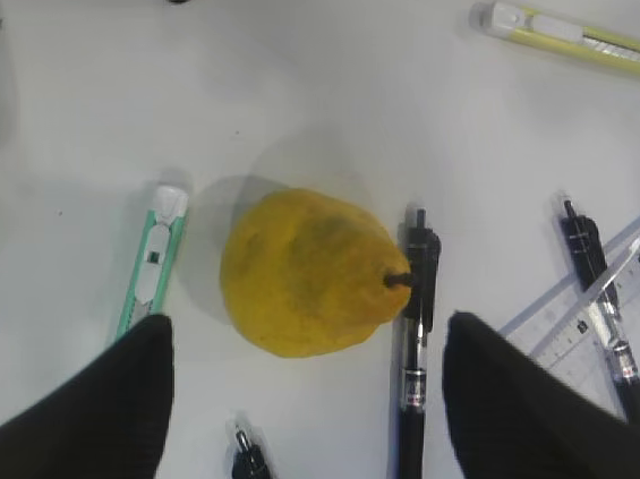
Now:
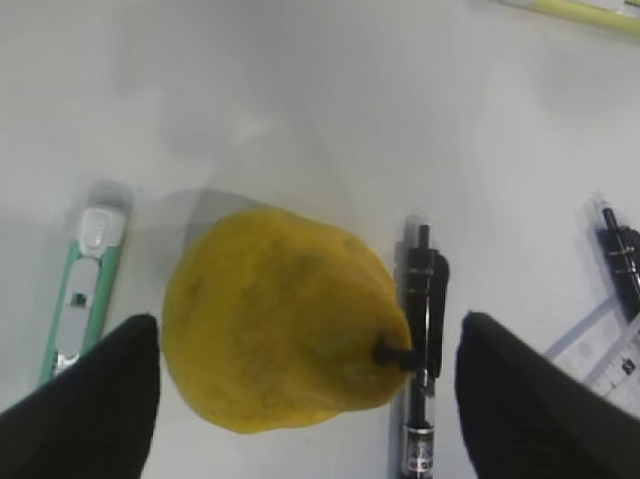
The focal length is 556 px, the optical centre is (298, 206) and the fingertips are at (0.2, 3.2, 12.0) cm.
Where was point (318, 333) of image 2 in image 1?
[343, 267]
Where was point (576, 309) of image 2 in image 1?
[541, 283]
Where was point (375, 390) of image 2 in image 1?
[384, 307]
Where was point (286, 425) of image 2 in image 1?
[316, 348]
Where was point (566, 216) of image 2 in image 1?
[534, 207]
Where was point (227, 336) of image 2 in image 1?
[275, 276]
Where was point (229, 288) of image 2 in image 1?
[277, 241]
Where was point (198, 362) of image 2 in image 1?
[253, 296]
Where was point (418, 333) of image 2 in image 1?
[414, 295]
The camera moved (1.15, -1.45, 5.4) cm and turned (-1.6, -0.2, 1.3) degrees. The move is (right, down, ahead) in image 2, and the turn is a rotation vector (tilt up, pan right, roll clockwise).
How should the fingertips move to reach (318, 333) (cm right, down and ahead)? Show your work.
Match in image 1: (343, 267)
Lens distortion: small
Corrected for the turn = (343, 267) rotated by (1.6, 0.2, -1.3) degrees = (346, 250)
Disparity in y = 250 - 333 = -83 px
Pixels from centre = 250 - 206 = 44 px
Depth = (focal length * move down - pixels from centre * move ahead) / disparity = (556 * (-1.45) - 44 * 5.4) / (-83) = (-806.2 - 237.6) / (-83) = -1043.8 / (-83) = 12.6 cm
Right of the camera = (x - centre x) * depth / focal length = (318 - 298) * 12.6 / 556 = 0.5 cm
Down from the camera = (y - centre y) * depth / focal length = (333 - 206) * 12.6 / 556 = 2.9 cm
From the fingertips = (right, down, depth) - fingertips = (0.5, 2.9, 12.6) - (0.2, 3.2, 12.0) = (0.3, -0.3, 0.6) cm
Would the fingertips close on that exact spot? maybe
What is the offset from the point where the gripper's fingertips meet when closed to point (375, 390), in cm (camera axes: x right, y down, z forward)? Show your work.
Match in image 1: (384, 307)
Lens distortion: small
Corrected for the turn = (384, 307) rotated by (1.6, 0.2, -1.3) degrees = (388, 289)
Disparity in y = 289 - 390 = -101 px
Pixels from centre = 289 - 206 = 83 px
Depth = (focal length * move down - pixels from centre * move ahead) / disparity = (556 * (-1.45) - 83 * 5.4) / (-101) = (-806.2 - 448.2) / (-101) = -1254.4 / (-101) = 12.4 cm
Right of the camera = (x - centre x) * depth / focal length = (375 - 298) * 12.4 / 556 = 1.7 cm
Down from the camera = (y - centre y) * depth / focal length = (390 - 206) * 12.4 / 556 = 4.1 cm
From the fingertips = (right, down, depth) - fingertips = (1.7, 4.1, 12.4) - (0.2, 3.2, 12.0) = (1.5, 0.9, 0.4) cm
Would the fingertips close on that exact spot? yes
